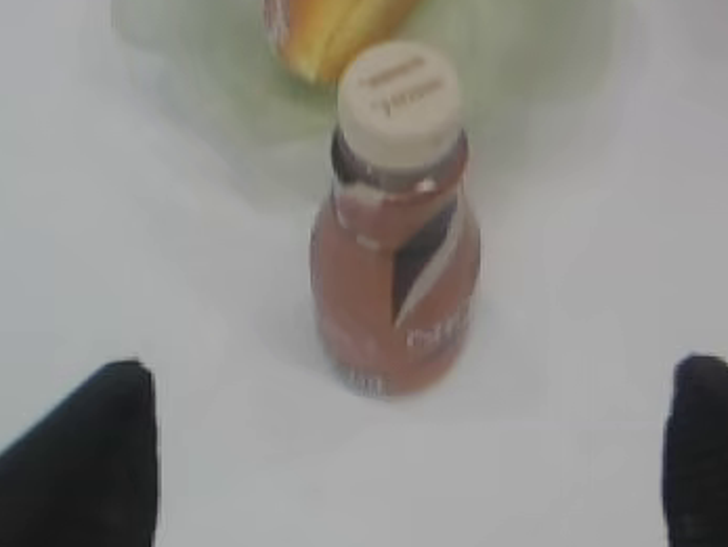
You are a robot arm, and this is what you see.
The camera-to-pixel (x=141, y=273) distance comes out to 41.6 centimeters.
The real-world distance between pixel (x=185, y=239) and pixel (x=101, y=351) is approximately 5.4 centimeters.
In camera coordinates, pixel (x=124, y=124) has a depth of 44.8 centimeters.
